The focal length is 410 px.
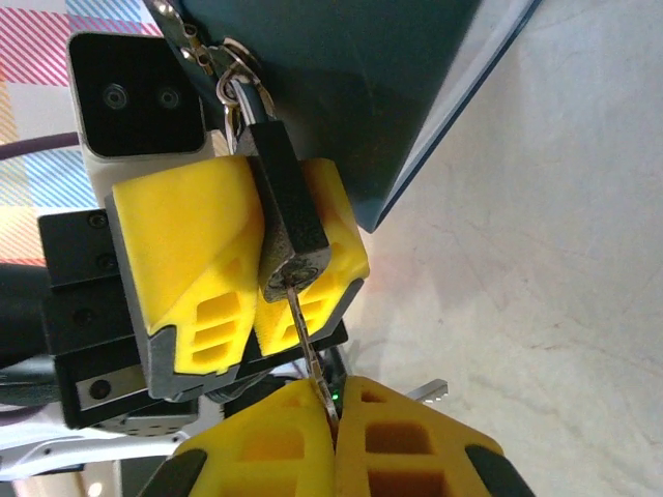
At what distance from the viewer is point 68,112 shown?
563 millimetres

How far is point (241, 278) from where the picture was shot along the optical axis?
82mm

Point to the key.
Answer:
(309, 347)

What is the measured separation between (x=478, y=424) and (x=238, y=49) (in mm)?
221

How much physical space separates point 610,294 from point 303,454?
0.436 ft

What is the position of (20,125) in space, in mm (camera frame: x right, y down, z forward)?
(-423, -172, 557)

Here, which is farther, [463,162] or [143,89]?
[463,162]

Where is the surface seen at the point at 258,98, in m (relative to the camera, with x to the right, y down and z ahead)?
(-0.015, -0.033, 0.090)

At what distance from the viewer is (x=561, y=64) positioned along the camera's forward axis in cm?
16.4

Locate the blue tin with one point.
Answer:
(394, 93)

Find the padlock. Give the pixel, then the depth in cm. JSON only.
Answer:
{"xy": [292, 222], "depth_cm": 7.3}

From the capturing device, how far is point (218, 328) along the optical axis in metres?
0.096

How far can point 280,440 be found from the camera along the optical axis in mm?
72

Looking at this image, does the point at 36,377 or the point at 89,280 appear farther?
the point at 36,377

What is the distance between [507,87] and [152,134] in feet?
0.538

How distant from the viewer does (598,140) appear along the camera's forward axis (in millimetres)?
149

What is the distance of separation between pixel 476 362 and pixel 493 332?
26mm

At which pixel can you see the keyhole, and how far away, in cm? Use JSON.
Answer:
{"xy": [292, 281], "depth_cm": 8.4}

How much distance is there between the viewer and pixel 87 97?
136mm

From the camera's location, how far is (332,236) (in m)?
0.087

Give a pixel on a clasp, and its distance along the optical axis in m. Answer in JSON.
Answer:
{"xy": [198, 47], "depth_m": 0.106}

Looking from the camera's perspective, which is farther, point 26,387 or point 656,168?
point 26,387
